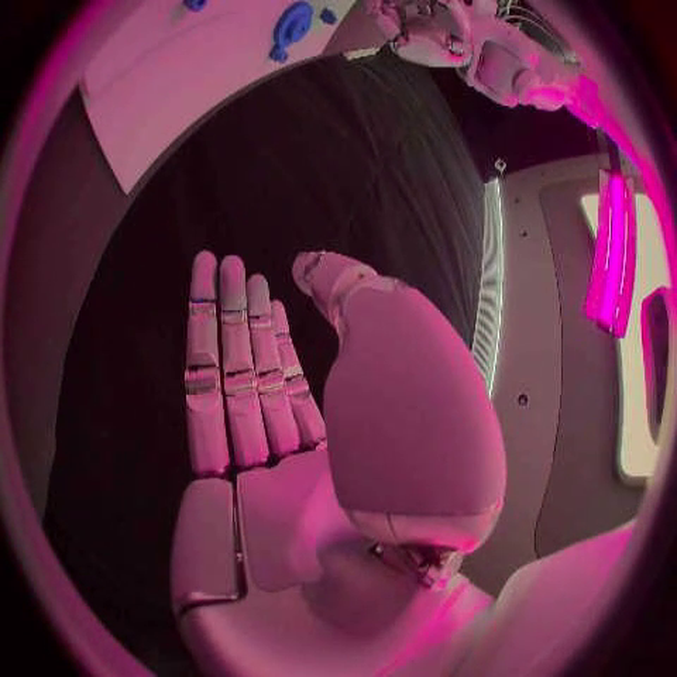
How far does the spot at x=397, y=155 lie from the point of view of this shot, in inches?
35.0in.
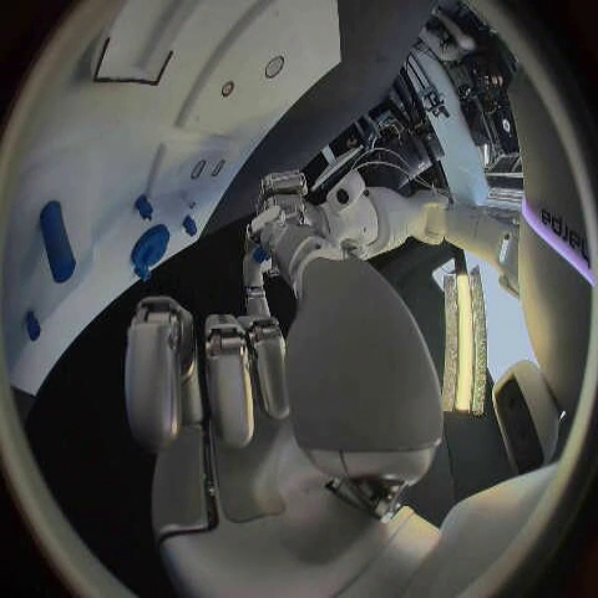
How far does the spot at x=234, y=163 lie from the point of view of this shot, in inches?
8.6in.
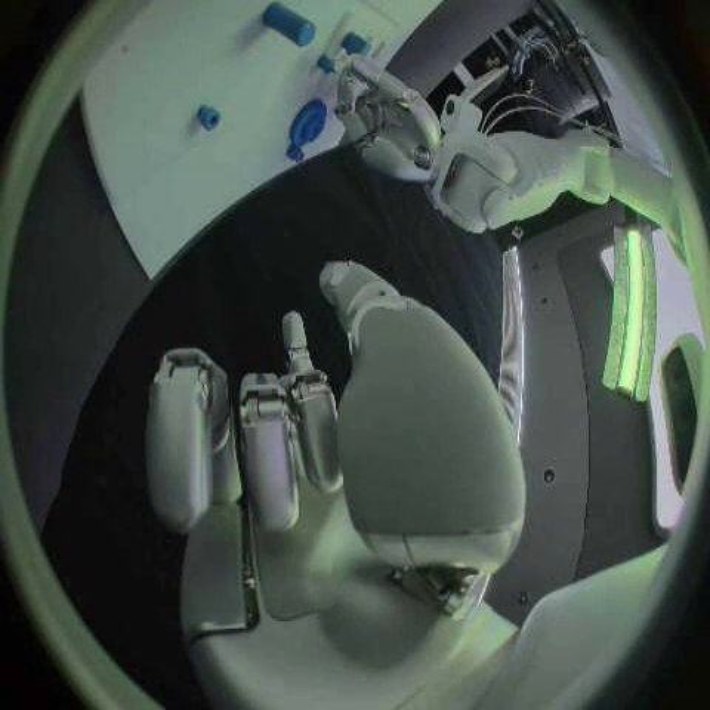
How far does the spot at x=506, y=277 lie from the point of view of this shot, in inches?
86.2in.
